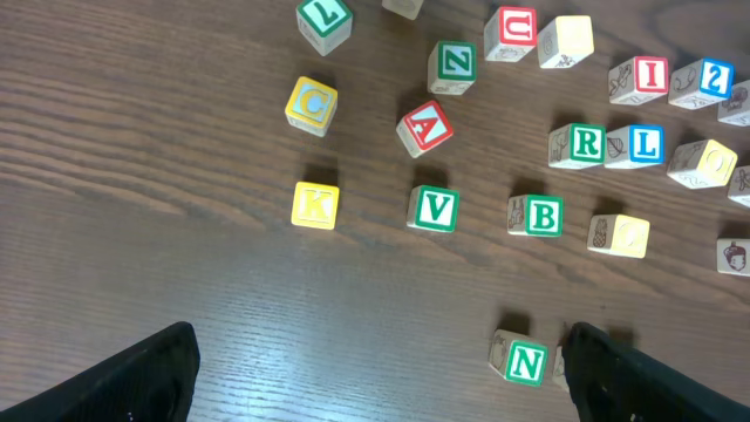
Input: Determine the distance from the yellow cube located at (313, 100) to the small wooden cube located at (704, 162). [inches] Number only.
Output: 12.4
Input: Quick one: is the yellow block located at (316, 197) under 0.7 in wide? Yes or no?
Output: No.
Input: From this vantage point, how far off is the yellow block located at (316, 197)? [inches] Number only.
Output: 10.4
